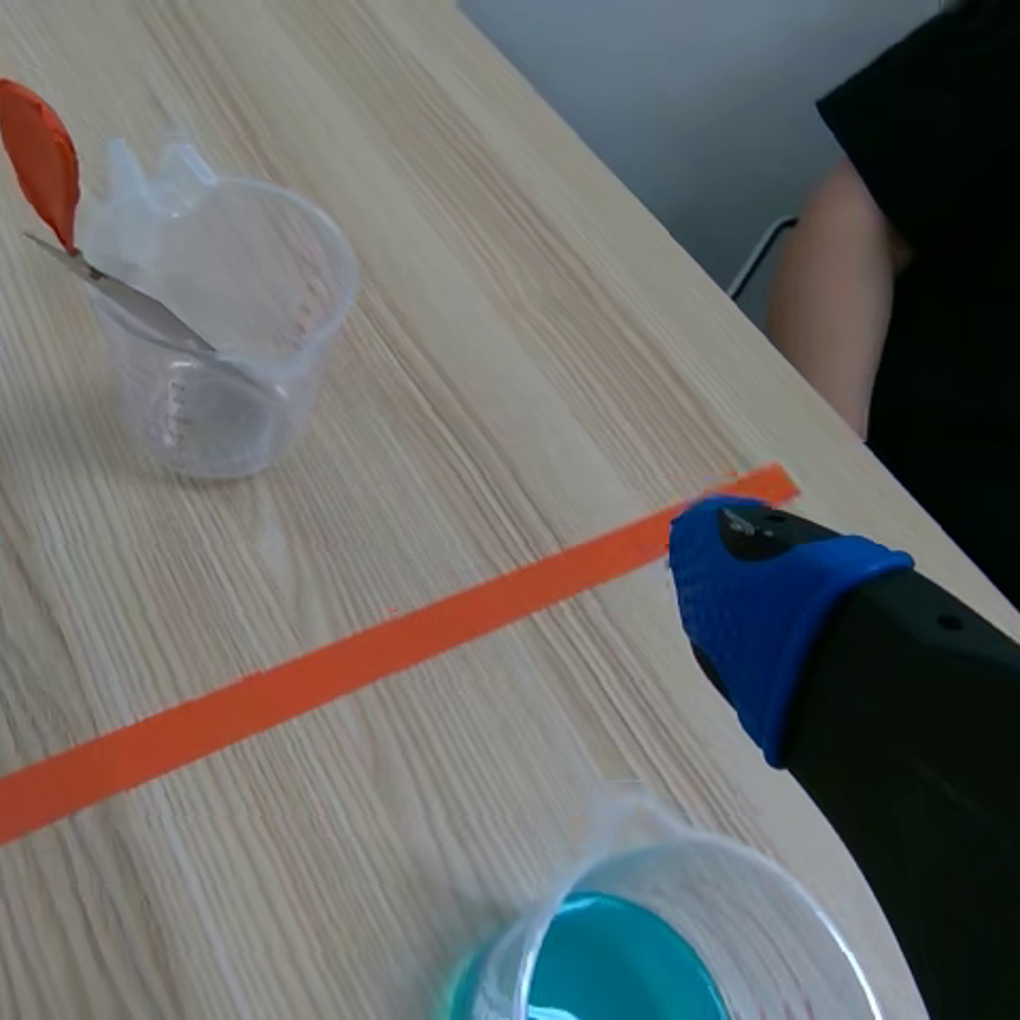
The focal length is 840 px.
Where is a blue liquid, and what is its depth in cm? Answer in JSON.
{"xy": [613, 961], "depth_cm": 24.9}
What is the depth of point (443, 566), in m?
0.336
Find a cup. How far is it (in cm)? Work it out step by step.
Pixel: (258, 270)
Opposite edges: (141, 447), (248, 180)
Span in pixels = sqrt((248 - 141)^2 + (447 - 180)^2) = 288 px
Physical span: about 10.8 cm
Depth = focal length * physical span / span in pixels = 840 * 10.8 / 288 = 31.5 cm
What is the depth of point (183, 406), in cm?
28.2
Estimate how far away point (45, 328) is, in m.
0.359
